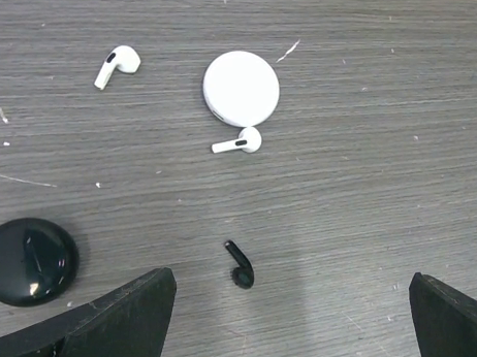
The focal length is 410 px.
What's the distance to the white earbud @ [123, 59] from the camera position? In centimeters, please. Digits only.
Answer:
24.8
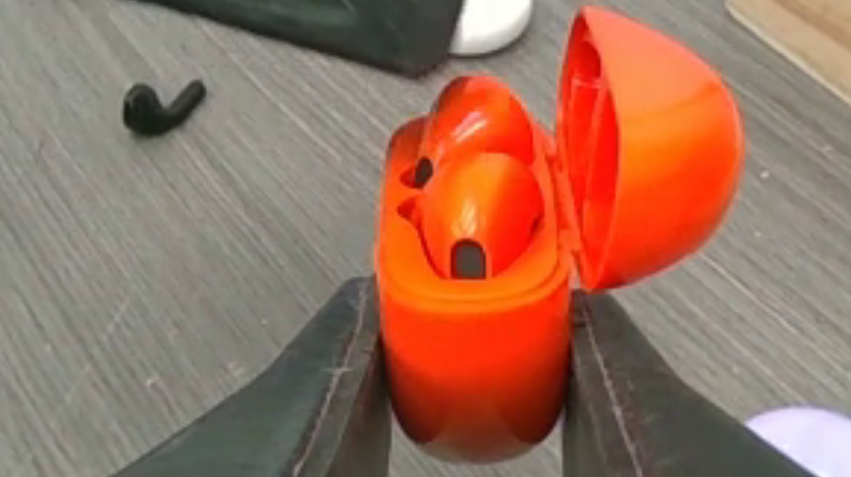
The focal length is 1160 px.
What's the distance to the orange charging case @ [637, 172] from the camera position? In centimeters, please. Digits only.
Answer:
11.1
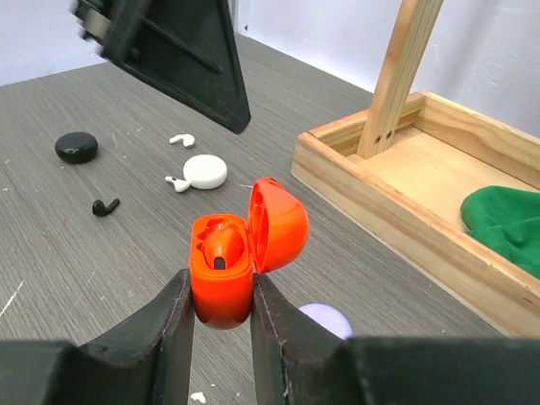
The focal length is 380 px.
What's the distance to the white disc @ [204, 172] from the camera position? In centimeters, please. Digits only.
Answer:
41.6
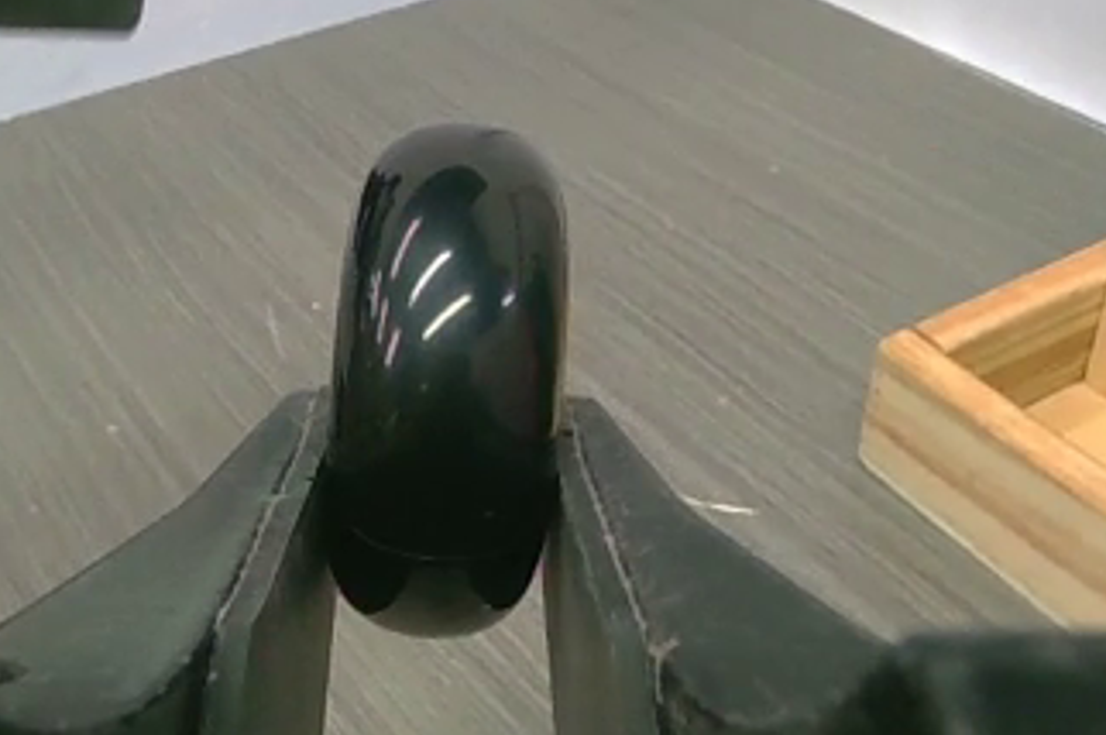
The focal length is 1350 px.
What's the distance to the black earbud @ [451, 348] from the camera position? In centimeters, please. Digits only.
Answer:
11.1
